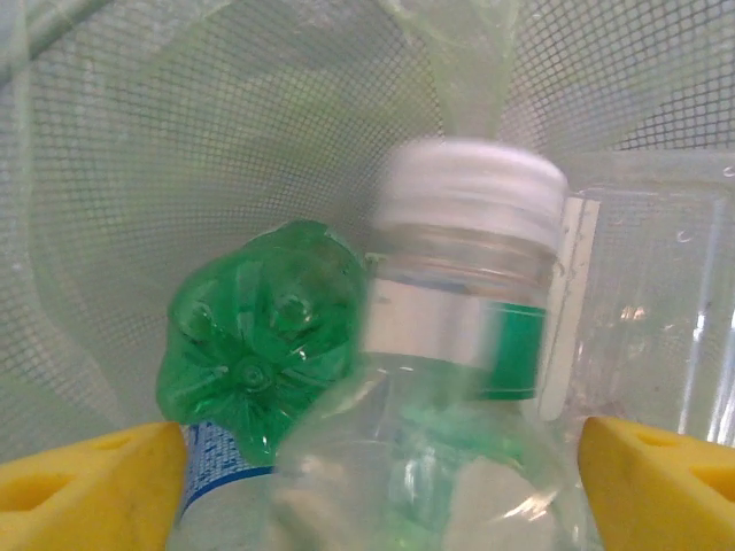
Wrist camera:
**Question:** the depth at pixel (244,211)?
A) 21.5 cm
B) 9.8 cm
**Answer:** A

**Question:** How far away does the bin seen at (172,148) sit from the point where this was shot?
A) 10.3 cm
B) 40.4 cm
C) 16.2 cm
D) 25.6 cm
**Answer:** C

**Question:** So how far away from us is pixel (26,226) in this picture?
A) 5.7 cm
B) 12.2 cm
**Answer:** B

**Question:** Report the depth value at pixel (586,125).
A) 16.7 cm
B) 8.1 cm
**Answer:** A

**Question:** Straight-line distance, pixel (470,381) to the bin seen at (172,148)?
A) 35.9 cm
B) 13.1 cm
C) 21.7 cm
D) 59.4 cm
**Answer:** B

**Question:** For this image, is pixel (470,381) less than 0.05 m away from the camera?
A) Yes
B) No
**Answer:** B

